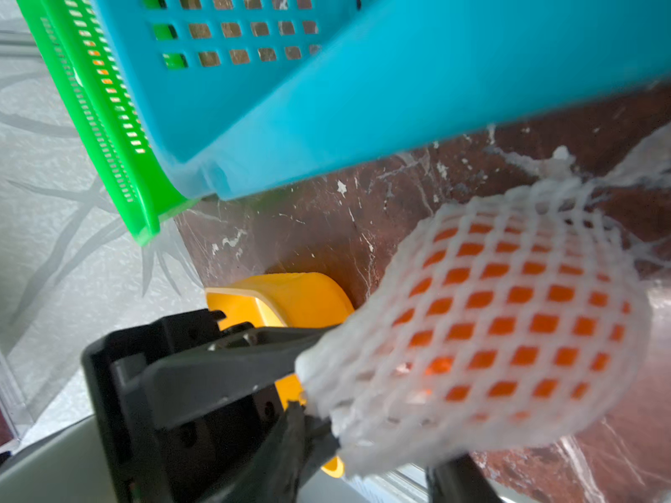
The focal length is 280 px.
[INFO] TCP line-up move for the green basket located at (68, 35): Left: 0.230 m; up: 0.131 m
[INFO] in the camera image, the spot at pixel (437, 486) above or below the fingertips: Below
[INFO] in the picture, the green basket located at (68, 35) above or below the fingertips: Above
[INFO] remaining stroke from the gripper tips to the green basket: 0.204 m
